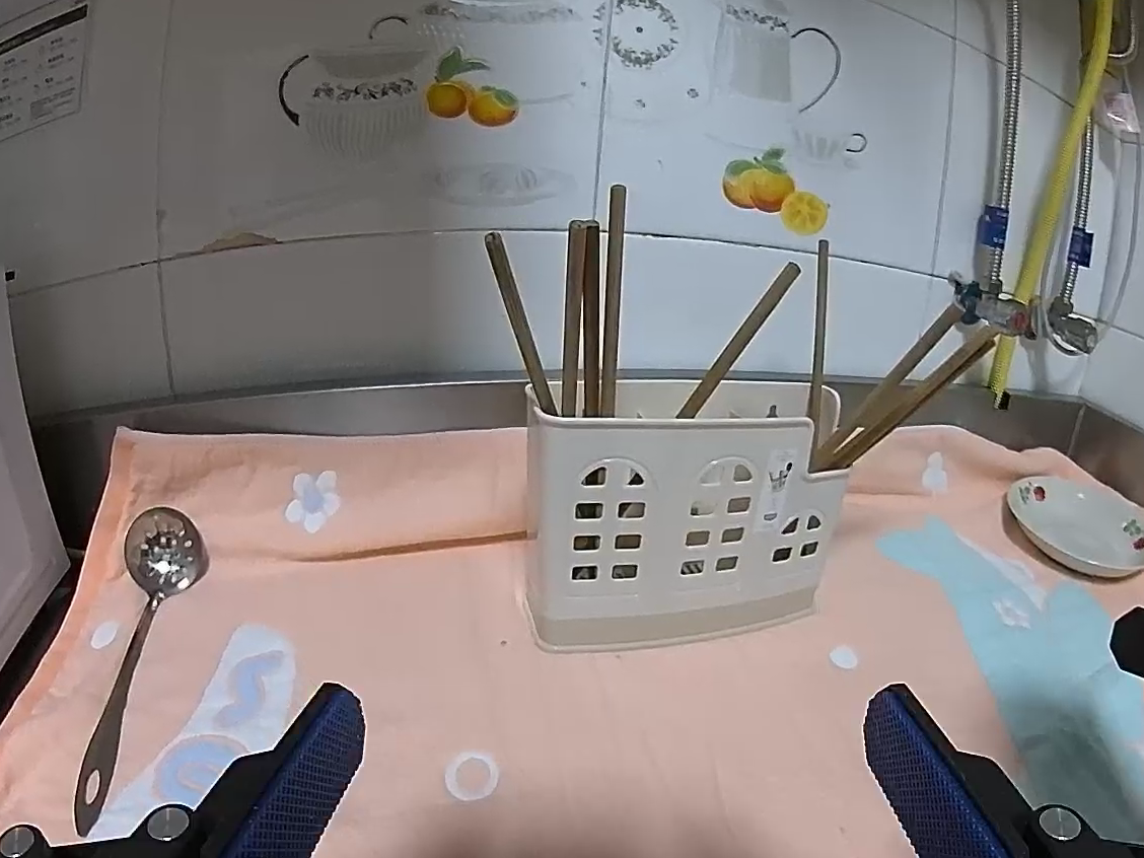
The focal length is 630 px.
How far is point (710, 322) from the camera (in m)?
0.48
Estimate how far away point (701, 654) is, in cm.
36.4
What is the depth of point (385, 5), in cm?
30.2
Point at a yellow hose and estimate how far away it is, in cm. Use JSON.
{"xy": [1039, 248], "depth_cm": 49.3}
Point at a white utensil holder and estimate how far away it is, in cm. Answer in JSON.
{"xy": [666, 528], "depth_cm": 33.5}
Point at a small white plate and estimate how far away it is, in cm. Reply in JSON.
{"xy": [1083, 528], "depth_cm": 52.9}
